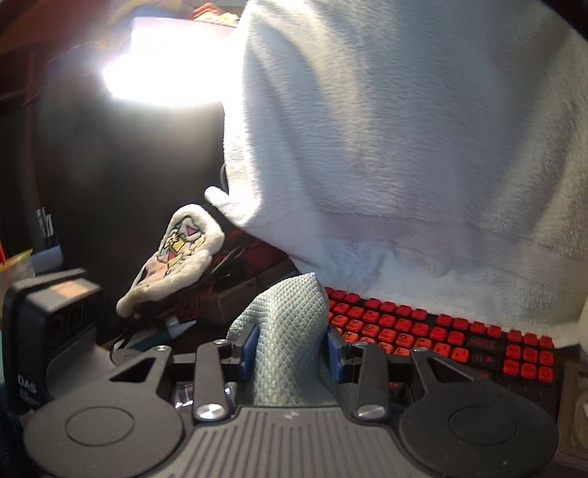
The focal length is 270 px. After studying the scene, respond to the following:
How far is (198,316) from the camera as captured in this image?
348mm

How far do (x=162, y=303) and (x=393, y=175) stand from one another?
0.317 metres

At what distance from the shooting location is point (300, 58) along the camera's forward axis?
9.60 inches

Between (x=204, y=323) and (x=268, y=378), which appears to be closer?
(x=268, y=378)

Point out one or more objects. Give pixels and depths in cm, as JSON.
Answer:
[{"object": "pale green waffle-weave cloth", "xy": [290, 331], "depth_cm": 11.4}]

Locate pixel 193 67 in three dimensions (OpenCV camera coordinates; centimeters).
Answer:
(-17.2, -34.8, 36.0)

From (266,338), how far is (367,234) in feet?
0.784

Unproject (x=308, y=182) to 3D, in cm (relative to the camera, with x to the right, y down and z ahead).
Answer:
(2.0, -10.3, 32.4)

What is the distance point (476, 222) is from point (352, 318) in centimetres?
16.7

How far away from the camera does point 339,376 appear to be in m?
0.095

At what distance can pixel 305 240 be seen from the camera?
36.1cm

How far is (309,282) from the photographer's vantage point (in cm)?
14.0

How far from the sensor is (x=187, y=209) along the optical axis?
1.137 ft

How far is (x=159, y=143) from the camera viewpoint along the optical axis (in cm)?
37.3

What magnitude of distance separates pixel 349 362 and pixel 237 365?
41 millimetres

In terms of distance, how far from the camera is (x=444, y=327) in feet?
0.758

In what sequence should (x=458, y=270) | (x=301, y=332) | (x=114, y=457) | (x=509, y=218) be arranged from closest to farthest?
(x=114, y=457), (x=301, y=332), (x=509, y=218), (x=458, y=270)

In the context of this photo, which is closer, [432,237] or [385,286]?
[432,237]
